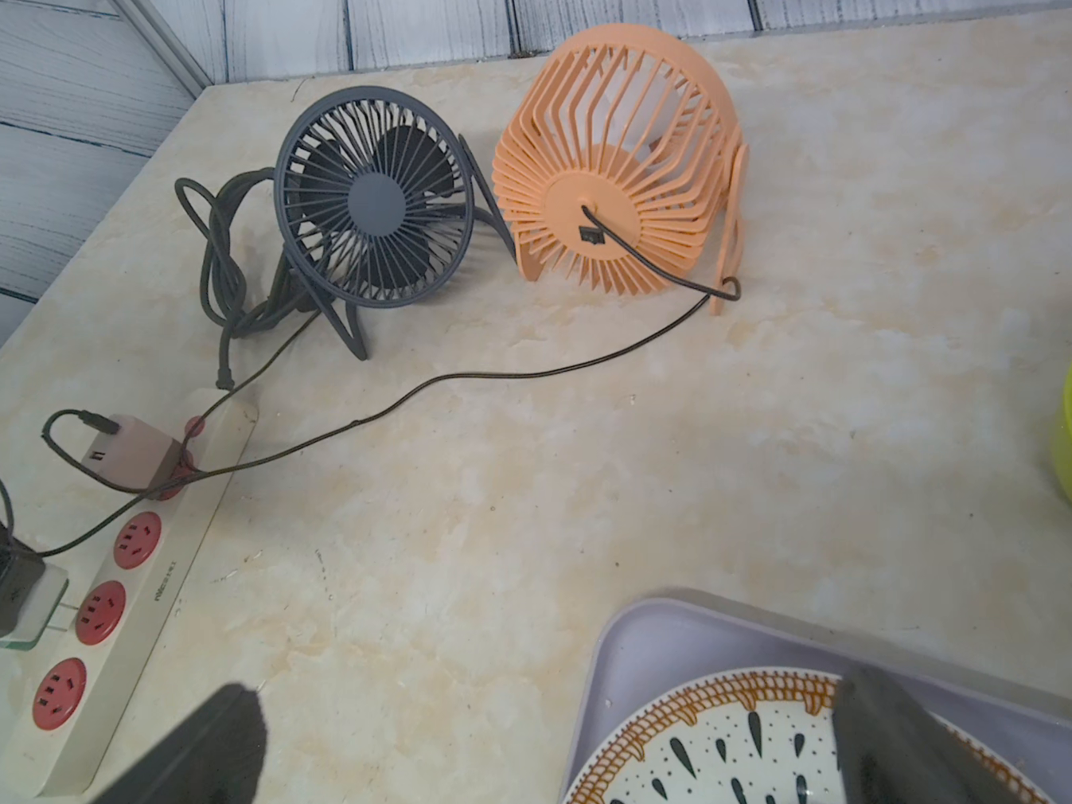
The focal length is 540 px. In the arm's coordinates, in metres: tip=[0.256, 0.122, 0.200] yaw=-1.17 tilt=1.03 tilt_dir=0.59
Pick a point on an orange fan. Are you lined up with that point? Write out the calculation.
Orange fan: at (624, 134)
Spot straight below the gripper: (640, 718)
Error right in the picture ≈ 0.027 m, ignoring height (the point only appears left of the landing spot because of the viewpoint)
Error up in the picture ≈ 0.251 m
Picture right, in the arm's axes = (cos(yaw), sin(yaw)) = (cos(-1.17), sin(-1.17)) = (0.390, -0.921)
Picture up, in the arm's axes = (-sin(yaw), cos(yaw)) = (0.921, 0.390)
Move = error right × picture right + error up × picture up = 0.027 × (0.390, -0.921) + 0.251 × (0.921, 0.390) = (0.242, 0.073) m
Target = tip + move = (0.256, 0.122) + (0.242, 0.073) = (0.498, 0.195) m
Distance to move = √(0.242² + 0.073²) = 0.253 m
Lined up (within 0.02 m)? 0.253 ≥ 0.02, so no
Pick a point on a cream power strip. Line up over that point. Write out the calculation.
Cream power strip: at (77, 699)
Spot straight below the gripper: (640, 718)
Error right in the picture ≈ -0.334 m
Error up in the picture ≈ 0.008 m
Picture right, in the arm's axes = (cos(yaw), sin(yaw)) = (cos(-1.17), sin(-1.17)) = (0.390, -0.921)
Picture up, in the arm's axes = (-sin(yaw), cos(yaw)) = (0.921, 0.390)
Move = error right × picture right + error up × picture up = -0.334 × (0.390, -0.921) + 0.008 × (0.921, 0.390) = (-0.123, 0.311) m
Target = tip + move = (0.256, 0.122) + (-0.123, 0.311) = (0.133, 0.433) m
Distance to move = √((-0.123)² + 0.311²) = 0.334 m
Lined up before moving (within 0.02 m)? 0.334 ≥ 0.02, so no
